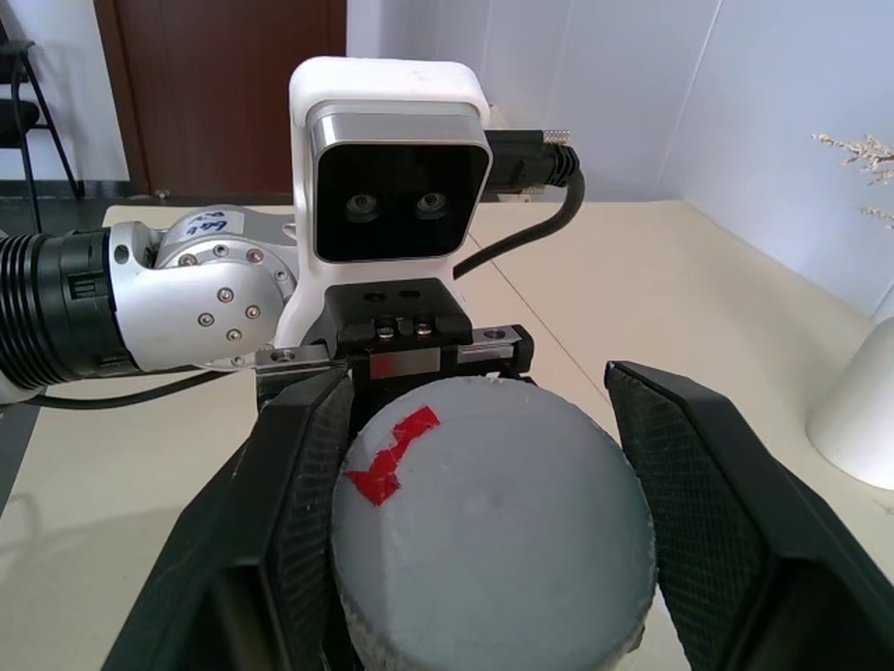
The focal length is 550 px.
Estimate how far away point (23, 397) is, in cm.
20.7
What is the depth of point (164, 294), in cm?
18.8
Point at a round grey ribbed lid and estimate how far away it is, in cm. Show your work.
Position in the image: (504, 555)
Opposite edges: (333, 524), (650, 524)
Apparent size = 650 − 333 = 317 px
Actual size ≈ 4.4 cm
Distance = focal length × actual size / apparent size = 550 × 4.4 / 317 = 7.6 cm
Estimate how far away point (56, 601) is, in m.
0.255
